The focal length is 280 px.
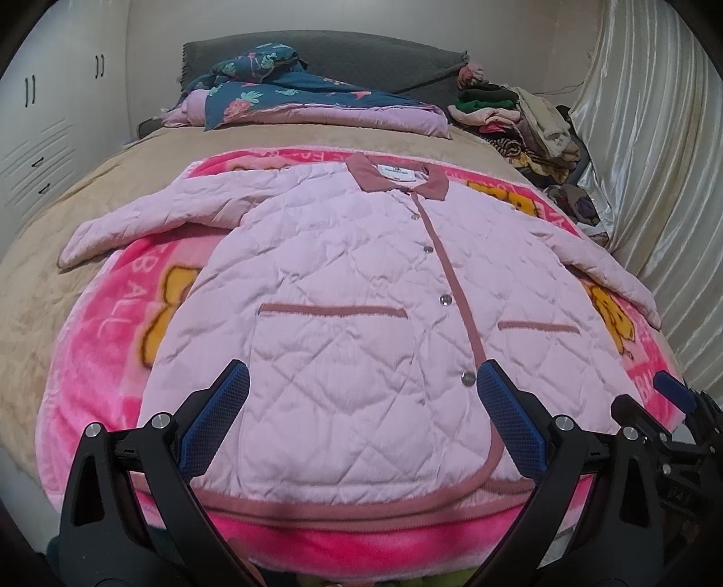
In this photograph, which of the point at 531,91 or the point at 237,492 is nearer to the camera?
the point at 237,492

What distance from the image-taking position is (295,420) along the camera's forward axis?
0.607 feet

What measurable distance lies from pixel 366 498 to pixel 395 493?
0.02 meters

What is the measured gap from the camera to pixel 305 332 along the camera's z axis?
0.794ft

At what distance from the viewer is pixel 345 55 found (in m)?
1.47

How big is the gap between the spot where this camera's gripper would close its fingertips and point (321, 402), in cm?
9.0

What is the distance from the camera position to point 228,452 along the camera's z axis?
6.43 inches

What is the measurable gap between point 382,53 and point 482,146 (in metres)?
1.08

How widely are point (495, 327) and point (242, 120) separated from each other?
134.5cm

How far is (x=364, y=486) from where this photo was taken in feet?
0.53

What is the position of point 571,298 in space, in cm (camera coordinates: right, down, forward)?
(31.5, 1.6, 33.0)

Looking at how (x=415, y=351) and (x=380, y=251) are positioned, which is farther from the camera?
(x=380, y=251)

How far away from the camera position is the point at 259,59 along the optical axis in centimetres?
101.2

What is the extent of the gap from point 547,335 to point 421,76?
6.850ft

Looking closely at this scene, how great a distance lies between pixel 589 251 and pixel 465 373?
47.8 cm

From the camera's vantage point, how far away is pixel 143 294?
0.915 ft

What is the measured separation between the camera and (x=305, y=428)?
0.595 feet

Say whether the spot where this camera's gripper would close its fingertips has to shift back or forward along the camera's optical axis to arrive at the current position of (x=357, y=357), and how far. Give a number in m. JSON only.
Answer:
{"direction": "forward", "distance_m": 0.097}

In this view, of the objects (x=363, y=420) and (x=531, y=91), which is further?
(x=531, y=91)

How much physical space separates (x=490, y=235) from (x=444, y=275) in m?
0.18

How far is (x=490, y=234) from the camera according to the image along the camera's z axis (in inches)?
17.59

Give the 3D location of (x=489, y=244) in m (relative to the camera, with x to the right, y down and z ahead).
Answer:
(0.208, -0.070, 0.415)

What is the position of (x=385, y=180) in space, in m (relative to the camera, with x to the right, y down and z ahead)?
(0.048, -0.217, 0.534)

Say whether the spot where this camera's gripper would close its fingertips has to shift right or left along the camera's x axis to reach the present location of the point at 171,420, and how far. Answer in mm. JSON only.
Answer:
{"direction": "left", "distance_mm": 57}

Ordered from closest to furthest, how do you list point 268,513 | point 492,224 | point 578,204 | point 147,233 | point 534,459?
point 534,459
point 268,513
point 147,233
point 492,224
point 578,204

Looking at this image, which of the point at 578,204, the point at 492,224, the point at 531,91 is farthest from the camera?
the point at 531,91

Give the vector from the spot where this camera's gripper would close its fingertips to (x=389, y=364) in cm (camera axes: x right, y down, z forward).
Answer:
(2.4, 3.0, 9.7)
